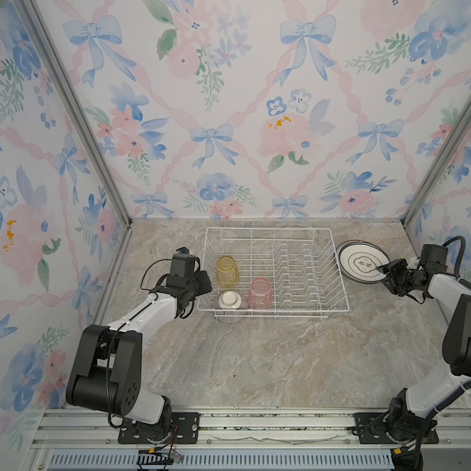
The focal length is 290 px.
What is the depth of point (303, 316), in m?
0.962
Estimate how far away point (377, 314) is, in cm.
96.3
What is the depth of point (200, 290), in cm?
84.6
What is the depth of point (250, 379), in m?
0.835
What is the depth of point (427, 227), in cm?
115.5
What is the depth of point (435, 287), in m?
0.679
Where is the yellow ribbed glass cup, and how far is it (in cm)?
(227, 275), 94.6 cm
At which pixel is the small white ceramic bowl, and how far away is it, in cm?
(228, 299), 90.9 cm
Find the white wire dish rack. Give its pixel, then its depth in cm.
(263, 273), 106.3 cm
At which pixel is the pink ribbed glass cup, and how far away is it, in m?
(261, 294), 0.876 m
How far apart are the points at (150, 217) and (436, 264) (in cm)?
105.1
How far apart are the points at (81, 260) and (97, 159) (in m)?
0.350
